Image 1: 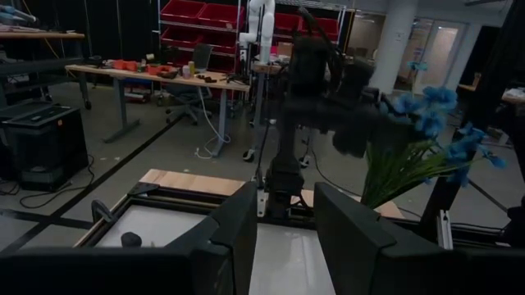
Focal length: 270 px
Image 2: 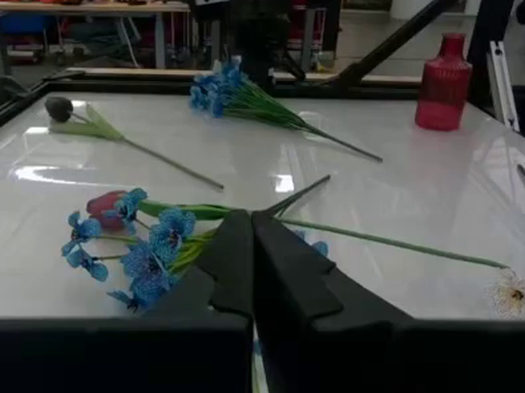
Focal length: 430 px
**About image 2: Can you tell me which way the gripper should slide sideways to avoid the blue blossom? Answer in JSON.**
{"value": "right"}

